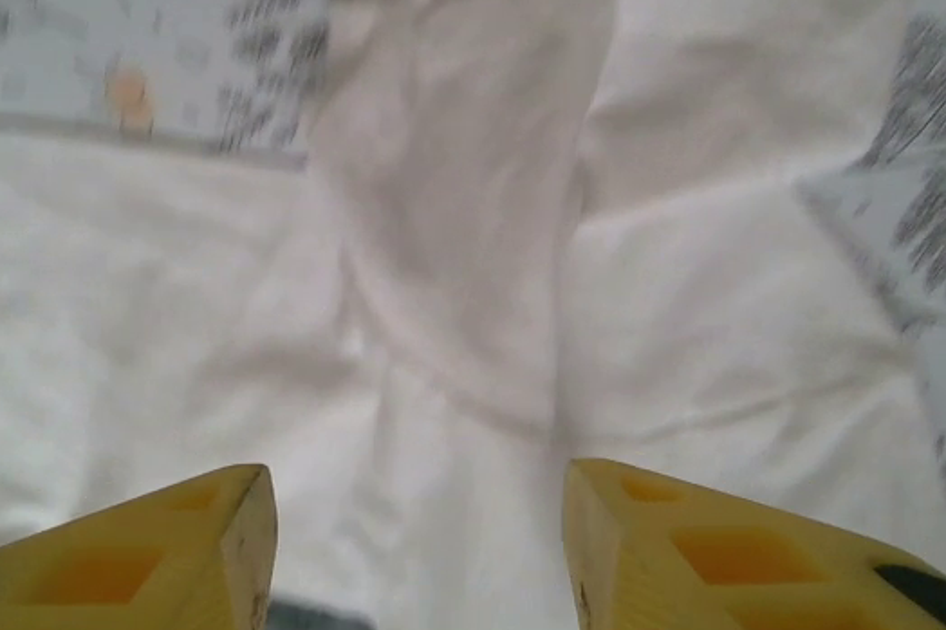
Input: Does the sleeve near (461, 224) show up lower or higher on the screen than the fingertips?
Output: The sleeve near (461, 224) is higher in the 2D image.
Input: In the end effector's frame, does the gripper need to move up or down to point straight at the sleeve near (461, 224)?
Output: In the gripper's frame, the vertical direction toward the sleeve near (461, 224) is down.
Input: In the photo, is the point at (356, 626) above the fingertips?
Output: No.
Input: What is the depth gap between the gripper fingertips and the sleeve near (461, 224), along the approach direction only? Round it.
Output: For the fingertips to be even with the sleeve near (461, 224), the arm must advance 13 centimeters.
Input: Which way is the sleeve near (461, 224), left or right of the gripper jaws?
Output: To bring the tool in line with the sleeve near (461, 224), nudge it right.
